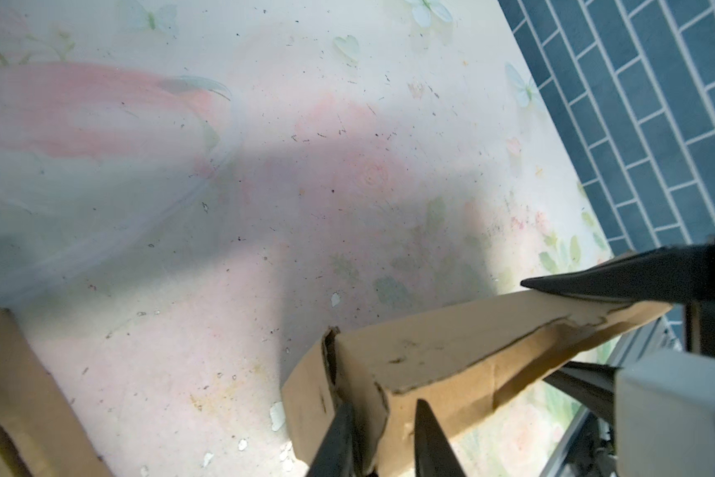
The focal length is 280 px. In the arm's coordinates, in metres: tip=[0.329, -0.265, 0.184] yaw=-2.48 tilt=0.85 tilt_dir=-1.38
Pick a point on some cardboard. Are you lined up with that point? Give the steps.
Cardboard: at (53, 429)
Where the gripper would land, going straight down: (378, 413)
Gap right in the picture ≈ -0.127 m
Gap up in the picture ≈ -0.022 m
Picture right, in the arm's axes = (cos(yaw), sin(yaw)) = (cos(-2.48), sin(-2.48)) = (-0.789, -0.614)
Picture up, in the arm's axes = (-sin(yaw), cos(yaw)) = (0.614, -0.789)
Move = gap right · picture right + gap up · picture up = -0.127 · (-0.789, -0.614) + (-0.022) · (0.614, -0.789) = (0.087, 0.095) m
New position = tip + move = (0.329, -0.265) + (0.087, 0.095) = (0.416, -0.170) m
Distance to move = √(0.087² + 0.095²) = 0.129 m
Lined up (within 0.02 m)? 0.129 ≥ 0.02, so no
